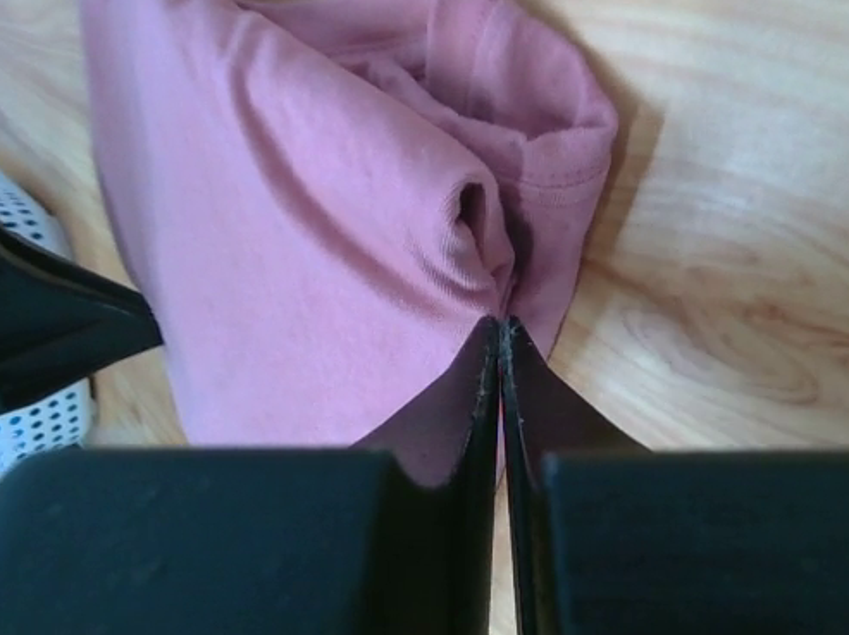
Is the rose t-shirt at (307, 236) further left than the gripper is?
yes
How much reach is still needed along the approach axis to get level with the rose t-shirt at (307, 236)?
4.6 centimeters.
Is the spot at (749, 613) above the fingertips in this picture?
No.
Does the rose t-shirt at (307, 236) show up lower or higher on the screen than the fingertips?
Higher.
